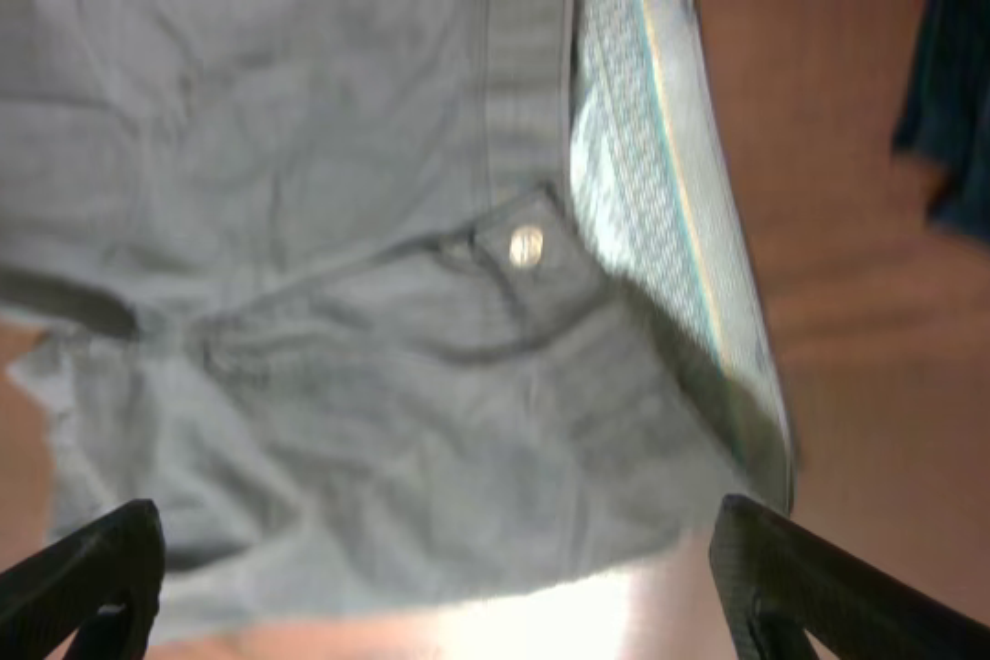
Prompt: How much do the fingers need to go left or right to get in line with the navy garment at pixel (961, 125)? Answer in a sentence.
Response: Laterally, the navy garment at pixel (961, 125) lies away from the gripper tips by 7.3 inches right.

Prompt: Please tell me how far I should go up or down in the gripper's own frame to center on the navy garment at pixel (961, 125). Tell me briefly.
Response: You'd move 1.9 inches up.

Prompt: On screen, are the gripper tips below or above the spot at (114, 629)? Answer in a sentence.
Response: The gripper tips appear above the spot at (114, 629) in the photo.

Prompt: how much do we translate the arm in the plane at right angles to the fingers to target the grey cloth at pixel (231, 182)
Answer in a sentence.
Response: For the TCP to aim directly at the grey cloth at pixel (231, 182), the required in-plane correction is 4.6 inches left and 0.2 inches up.

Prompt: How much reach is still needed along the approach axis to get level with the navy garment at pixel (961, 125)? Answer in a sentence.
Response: The gripper's remaining advance to be level with the navy garment at pixel (961, 125) is 5.8 inches.

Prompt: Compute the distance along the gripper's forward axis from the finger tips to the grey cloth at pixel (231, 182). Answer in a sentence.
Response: In the gripper's forward direction, the gap from the tips to the grey cloth at pixel (231, 182) measures 10.6 inches.

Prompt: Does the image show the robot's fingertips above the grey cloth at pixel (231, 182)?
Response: No.

